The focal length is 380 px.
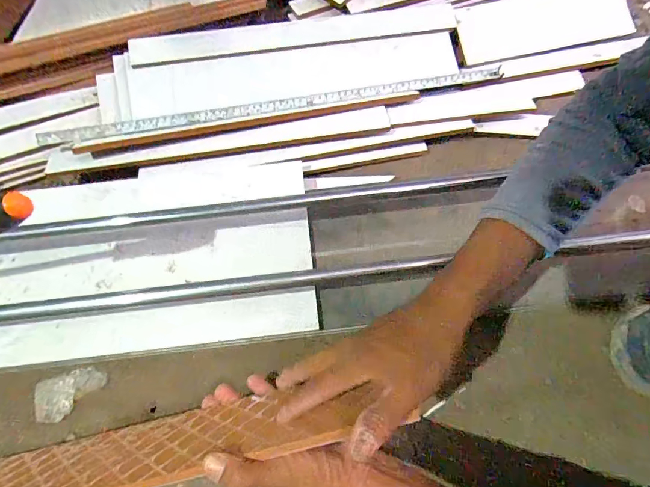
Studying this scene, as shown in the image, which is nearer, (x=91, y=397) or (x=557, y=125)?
(x=557, y=125)

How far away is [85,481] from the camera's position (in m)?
0.320

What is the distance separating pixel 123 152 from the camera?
0.549 m

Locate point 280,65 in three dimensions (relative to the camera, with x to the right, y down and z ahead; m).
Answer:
(-0.072, -0.286, 0.612)

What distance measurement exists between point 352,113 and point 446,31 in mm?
213

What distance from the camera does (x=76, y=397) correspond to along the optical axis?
1.584 feet

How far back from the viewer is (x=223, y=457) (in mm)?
297

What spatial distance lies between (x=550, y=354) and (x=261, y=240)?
1.345ft

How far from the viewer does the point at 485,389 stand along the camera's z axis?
51.3cm

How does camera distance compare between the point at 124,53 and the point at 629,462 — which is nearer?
the point at 629,462

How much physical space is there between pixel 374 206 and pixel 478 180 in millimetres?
137

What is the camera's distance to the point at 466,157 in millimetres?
598

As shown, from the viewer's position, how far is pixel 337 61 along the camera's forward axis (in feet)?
2.070

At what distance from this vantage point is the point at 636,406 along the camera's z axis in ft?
1.494

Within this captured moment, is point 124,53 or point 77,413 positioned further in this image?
point 124,53

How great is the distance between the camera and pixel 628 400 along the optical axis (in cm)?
46.1

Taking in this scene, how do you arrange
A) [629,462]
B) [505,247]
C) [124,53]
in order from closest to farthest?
[505,247] → [629,462] → [124,53]

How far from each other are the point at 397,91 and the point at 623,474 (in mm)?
565

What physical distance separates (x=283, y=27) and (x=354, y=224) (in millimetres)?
340

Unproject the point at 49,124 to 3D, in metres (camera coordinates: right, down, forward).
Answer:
(-0.431, -0.186, 0.599)

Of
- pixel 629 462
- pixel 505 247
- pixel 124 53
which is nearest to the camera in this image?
pixel 505 247

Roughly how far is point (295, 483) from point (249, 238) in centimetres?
29.6

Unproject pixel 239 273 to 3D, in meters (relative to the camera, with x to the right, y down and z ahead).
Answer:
(-0.111, 0.039, 0.496)
